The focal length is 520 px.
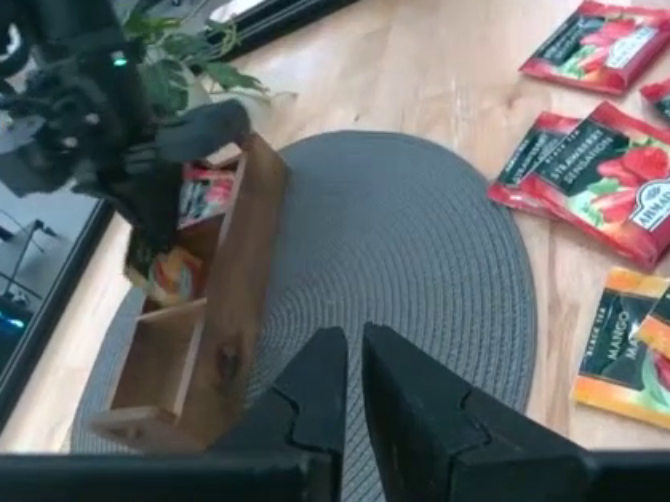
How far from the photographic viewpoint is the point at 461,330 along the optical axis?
28.8 centimetres

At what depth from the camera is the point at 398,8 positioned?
506 millimetres

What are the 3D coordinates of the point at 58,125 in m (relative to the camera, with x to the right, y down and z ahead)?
(-0.152, -0.069, 0.273)

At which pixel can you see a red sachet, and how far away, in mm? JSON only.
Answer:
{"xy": [210, 195], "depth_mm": 405}

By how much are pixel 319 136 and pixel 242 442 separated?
414 mm

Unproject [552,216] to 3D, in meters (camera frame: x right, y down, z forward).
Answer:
(0.115, -0.018, 0.283)

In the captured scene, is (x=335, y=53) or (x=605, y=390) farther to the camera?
(x=335, y=53)

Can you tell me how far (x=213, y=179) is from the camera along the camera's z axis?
41.7 cm

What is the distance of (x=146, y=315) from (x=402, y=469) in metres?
0.31

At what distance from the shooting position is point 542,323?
264 mm

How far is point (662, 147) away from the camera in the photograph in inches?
10.35

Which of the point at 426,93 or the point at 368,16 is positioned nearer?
the point at 426,93

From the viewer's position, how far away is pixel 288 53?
0.58m

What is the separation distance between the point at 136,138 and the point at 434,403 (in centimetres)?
29.1

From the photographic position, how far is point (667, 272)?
24.1 centimetres

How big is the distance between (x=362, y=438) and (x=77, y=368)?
0.32m

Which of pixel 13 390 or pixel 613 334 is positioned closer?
pixel 613 334

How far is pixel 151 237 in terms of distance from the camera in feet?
1.16
